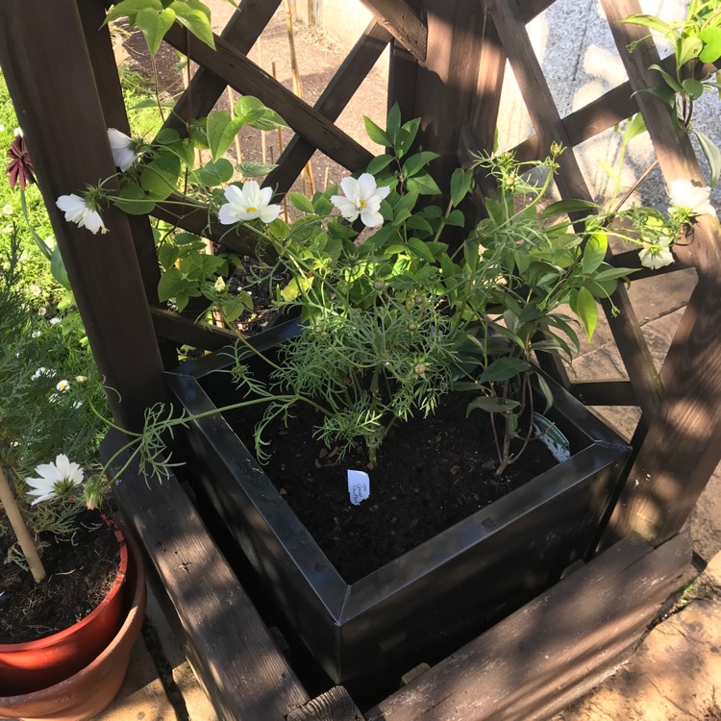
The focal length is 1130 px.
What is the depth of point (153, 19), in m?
1.228
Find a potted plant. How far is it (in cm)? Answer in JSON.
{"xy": [389, 371], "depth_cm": 158.7}
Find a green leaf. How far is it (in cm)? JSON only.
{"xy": [568, 208], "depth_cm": 140.3}
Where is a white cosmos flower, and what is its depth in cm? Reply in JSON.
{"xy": [248, 204], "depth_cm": 136.1}
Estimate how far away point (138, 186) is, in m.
1.384
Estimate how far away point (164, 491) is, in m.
1.565
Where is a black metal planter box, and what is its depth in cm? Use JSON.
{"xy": [418, 577], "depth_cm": 136.6}
